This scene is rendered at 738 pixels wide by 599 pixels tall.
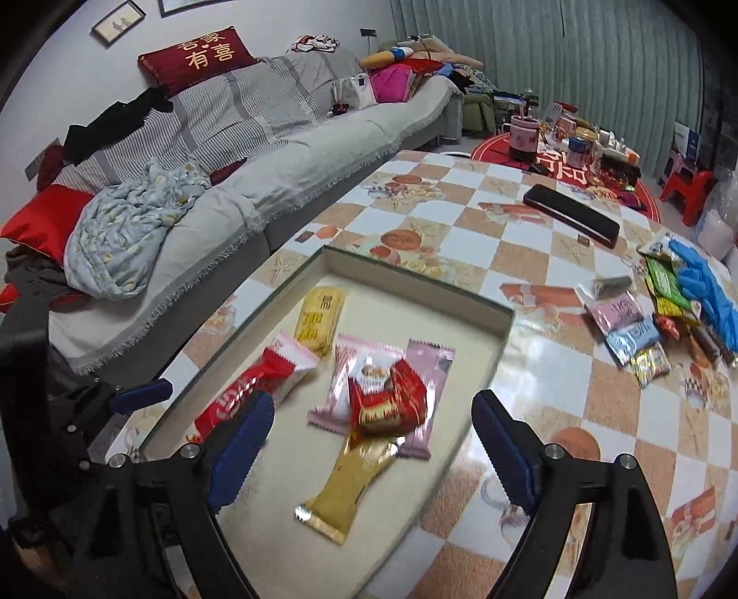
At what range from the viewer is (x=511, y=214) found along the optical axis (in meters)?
0.350

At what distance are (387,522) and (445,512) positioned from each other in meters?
0.040

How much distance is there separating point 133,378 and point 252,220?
0.682 metres

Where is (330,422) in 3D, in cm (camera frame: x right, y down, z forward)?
(-3.0, 7.8, 19.6)

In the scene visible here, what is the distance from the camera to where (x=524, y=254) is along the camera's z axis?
0.969 feet

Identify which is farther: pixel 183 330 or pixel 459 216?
pixel 183 330

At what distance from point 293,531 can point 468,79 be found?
8.961ft

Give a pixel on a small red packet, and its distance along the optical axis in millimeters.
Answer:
(388, 403), 168 millimeters

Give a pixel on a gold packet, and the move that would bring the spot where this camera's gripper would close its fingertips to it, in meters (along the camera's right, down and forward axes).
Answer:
[351,484], offset (-0.015, 0.072, 0.029)

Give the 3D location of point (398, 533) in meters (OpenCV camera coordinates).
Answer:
(0.018, 0.146, 0.149)

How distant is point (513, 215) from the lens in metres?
0.349

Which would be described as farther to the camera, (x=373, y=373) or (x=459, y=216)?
(x=459, y=216)

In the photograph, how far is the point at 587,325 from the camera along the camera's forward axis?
0.730 ft

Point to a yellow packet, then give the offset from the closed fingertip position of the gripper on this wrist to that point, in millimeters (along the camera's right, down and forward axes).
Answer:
[321,318], offset (-48, -34, 127)

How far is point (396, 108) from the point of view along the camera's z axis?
1.335 meters

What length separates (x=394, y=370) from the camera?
0.189 m

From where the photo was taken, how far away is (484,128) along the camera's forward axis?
1875mm

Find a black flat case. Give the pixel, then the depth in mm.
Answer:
(572, 212), 329 mm

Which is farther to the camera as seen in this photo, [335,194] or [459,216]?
[335,194]

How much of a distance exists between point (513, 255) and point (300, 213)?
95.0cm

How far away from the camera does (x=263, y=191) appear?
2.895ft
